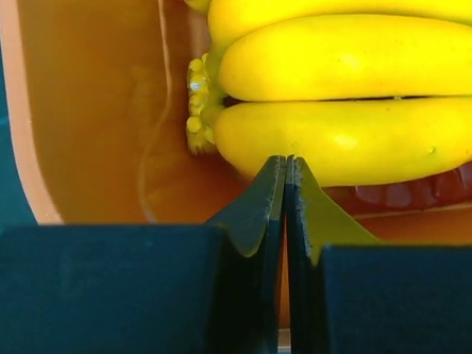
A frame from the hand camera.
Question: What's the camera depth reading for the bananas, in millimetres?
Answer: 165 millimeters

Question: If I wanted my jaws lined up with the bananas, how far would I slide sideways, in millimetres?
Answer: right 29 millimeters

